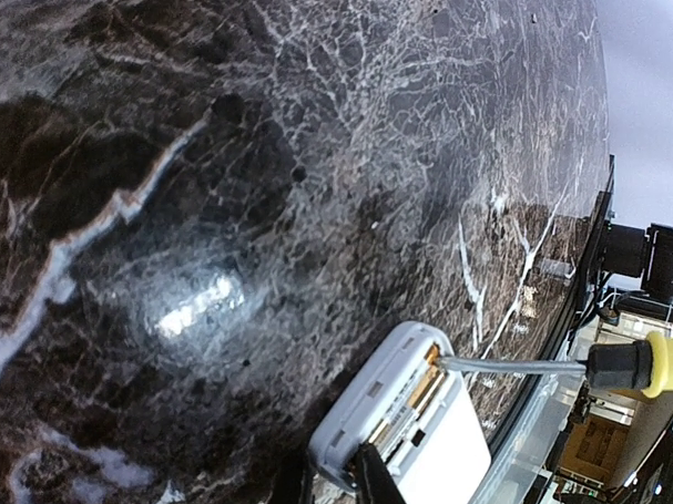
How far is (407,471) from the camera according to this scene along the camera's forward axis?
0.339 feet

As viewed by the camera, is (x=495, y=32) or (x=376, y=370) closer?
(x=376, y=370)

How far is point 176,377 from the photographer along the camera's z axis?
6.6 cm

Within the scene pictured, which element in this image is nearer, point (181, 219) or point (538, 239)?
point (181, 219)

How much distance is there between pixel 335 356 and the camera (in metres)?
0.096

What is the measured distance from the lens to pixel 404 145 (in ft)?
0.331

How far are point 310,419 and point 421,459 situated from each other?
4.4 cm

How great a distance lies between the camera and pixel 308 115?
3.02 inches

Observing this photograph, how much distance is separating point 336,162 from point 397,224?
2.9cm

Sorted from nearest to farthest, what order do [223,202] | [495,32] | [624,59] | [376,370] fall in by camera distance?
1. [223,202]
2. [376,370]
3. [495,32]
4. [624,59]

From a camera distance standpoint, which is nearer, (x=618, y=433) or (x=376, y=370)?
(x=376, y=370)

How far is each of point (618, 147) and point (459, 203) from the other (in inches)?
21.84

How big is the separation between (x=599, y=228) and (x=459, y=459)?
0.385 m

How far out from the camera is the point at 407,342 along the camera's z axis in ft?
0.352

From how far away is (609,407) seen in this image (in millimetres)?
3764

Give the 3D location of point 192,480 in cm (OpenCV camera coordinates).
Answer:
(-3.2, 5.1, 7.1)

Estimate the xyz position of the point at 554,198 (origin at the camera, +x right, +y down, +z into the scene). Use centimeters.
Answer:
(14.7, -3.6, 22.6)

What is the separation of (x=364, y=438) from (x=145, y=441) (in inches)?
2.17

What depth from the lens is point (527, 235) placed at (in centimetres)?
19.0

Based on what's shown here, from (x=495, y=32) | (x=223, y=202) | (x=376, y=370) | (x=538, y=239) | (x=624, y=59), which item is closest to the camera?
(x=223, y=202)

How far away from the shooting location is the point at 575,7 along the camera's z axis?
0.827 feet

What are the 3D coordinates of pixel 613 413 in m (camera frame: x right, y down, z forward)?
(3.576, 2.048, 3.679)
